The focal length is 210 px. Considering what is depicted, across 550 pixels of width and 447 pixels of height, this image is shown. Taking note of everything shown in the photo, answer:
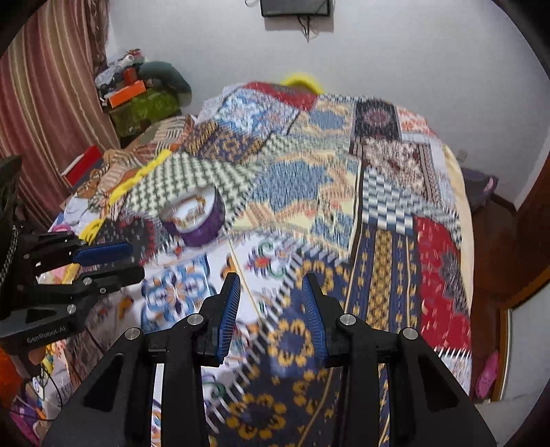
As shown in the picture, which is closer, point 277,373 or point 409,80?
point 277,373

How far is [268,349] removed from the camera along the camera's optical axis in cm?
15.5

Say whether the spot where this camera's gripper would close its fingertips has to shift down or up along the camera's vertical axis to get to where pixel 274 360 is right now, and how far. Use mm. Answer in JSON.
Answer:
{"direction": "down", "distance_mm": 71}

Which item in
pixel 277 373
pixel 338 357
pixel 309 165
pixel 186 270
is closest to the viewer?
pixel 338 357

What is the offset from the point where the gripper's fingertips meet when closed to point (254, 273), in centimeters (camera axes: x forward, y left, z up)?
(8.3, 1.5, -1.0)

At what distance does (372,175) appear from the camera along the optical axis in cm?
35.0

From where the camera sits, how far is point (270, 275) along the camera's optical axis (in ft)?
0.690

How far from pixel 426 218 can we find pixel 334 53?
1.193 meters

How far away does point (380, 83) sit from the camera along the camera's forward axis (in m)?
0.925

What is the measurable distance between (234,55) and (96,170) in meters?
1.119

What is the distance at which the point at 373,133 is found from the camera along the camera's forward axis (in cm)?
51.4

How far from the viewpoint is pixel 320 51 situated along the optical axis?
2.992ft

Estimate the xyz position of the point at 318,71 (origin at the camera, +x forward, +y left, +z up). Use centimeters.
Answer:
(102.2, -31.0, 96.0)

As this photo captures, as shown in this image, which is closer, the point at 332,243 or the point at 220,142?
the point at 332,243

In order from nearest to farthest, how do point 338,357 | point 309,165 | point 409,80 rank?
point 338,357 → point 309,165 → point 409,80

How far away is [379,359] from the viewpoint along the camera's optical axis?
6.0cm

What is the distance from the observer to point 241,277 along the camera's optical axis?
0.209m

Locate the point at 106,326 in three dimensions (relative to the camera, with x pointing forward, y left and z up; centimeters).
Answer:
(15.8, 17.1, -10.4)

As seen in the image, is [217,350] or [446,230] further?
[446,230]

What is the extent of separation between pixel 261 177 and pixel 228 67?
1345 mm

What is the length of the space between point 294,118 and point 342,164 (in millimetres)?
299

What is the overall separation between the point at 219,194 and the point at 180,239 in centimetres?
9.0

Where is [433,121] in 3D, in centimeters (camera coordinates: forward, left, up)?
(92.6, -107.0, 68.0)

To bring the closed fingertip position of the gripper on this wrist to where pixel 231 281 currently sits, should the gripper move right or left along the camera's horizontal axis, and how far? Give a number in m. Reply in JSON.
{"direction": "left", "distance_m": 0.021}

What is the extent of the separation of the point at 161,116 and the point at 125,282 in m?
1.692

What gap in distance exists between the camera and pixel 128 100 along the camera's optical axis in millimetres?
1068

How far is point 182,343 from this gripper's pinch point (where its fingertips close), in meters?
0.073
